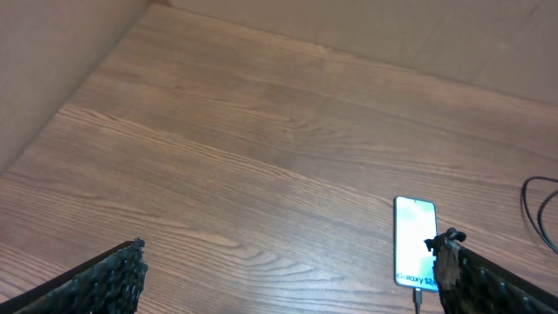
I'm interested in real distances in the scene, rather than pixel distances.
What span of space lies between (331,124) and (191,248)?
37.3 cm

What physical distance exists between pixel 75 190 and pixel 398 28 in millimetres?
750

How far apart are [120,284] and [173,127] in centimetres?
54.7

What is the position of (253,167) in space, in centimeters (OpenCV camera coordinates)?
(-5.2, 1.8, 55.6)

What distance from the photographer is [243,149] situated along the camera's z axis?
0.573 meters

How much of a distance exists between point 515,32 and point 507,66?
87mm

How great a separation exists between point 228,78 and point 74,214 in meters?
0.407

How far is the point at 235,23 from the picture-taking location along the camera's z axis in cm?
75.4

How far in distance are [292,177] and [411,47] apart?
1.438 ft

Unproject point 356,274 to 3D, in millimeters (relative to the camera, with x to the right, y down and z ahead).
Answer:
(128, 196, 474)

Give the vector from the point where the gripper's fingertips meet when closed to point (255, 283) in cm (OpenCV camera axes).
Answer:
(-3.9, 17.1, 36.2)

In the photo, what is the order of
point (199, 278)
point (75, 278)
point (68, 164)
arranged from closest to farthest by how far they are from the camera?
point (75, 278) → point (199, 278) → point (68, 164)

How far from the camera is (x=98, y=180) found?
52.3 cm

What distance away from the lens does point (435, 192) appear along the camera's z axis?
1.825 feet

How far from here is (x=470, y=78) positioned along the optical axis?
27.43 inches

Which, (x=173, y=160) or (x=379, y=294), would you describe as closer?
(x=379, y=294)

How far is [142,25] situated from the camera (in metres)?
0.728

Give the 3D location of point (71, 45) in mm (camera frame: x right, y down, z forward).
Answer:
(-438, -235, 588)

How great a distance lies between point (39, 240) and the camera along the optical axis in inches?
18.46

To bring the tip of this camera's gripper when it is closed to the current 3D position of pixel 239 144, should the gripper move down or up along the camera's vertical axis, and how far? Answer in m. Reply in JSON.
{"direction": "up", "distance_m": 0.061}

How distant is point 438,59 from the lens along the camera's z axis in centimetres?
68.0

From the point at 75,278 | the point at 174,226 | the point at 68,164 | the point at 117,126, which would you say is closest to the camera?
the point at 75,278

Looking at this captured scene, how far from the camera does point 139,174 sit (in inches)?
21.01

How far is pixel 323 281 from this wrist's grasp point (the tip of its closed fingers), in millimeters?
415

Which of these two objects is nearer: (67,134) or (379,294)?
(379,294)

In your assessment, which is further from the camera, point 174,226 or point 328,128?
point 328,128

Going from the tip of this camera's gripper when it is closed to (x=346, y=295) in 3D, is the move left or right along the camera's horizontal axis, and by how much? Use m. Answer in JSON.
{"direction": "right", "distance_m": 0.109}
